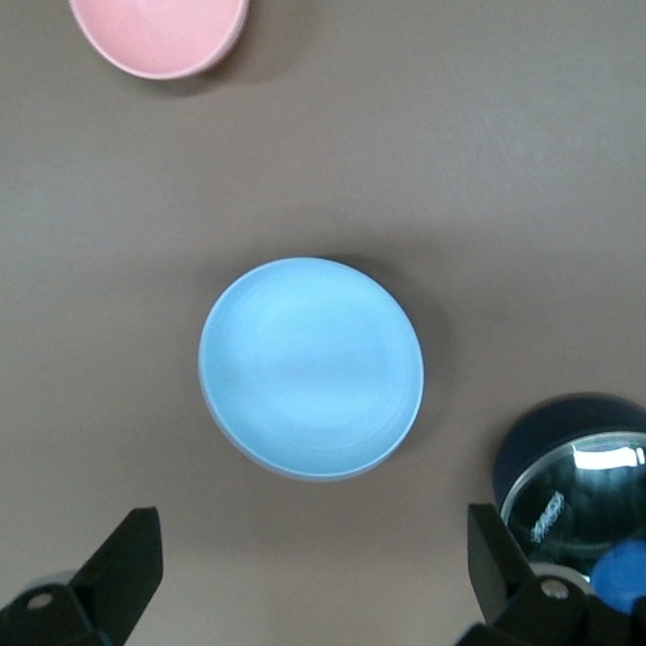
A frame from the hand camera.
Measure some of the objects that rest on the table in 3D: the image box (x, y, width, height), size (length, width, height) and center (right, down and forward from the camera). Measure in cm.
- blue plate: [199, 258, 225, 222]; [19.6, 19.2, 2.6]; [-1.1, 4.3, 46.9] cm

